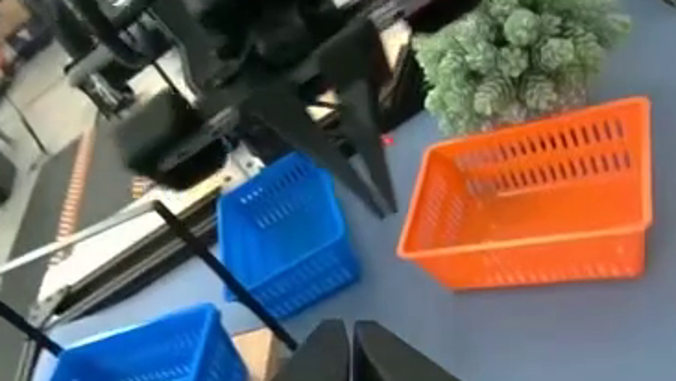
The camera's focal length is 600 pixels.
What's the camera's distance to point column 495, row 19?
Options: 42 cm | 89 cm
42 cm
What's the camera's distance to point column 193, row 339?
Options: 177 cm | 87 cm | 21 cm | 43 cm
43 cm
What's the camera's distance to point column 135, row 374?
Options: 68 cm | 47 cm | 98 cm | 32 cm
47 cm
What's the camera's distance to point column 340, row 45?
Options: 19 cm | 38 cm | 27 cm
27 cm
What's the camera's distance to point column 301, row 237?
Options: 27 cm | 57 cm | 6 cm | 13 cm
57 cm
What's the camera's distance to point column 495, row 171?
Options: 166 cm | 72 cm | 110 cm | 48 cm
48 cm
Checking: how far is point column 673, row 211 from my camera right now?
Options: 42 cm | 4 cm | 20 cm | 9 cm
42 cm
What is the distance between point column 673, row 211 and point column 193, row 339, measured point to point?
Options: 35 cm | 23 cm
35 cm
